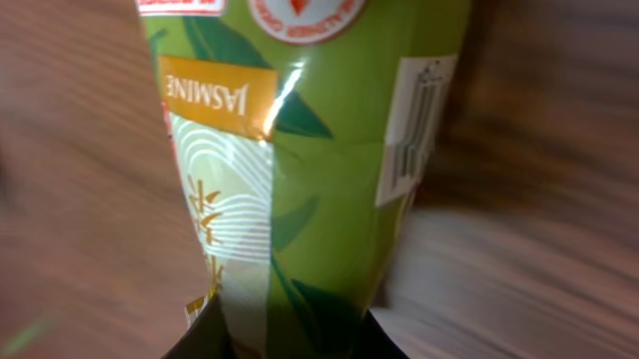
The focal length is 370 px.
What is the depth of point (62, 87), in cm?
14.6
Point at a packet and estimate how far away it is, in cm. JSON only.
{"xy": [304, 40], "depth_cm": 5.2}
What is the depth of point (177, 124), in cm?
6.7
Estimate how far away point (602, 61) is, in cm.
7.6
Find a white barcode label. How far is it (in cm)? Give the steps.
Location: (427, 71)
Endpoints: (393, 200), (429, 58)
Size in pixels = √((429 − 393)² + (200 − 58)²) = 146 px
True size ≈ 2.2 cm
Depth = focal length × true size ÷ size in pixels = 370 × 2.2 ÷ 146 = 5.6 cm
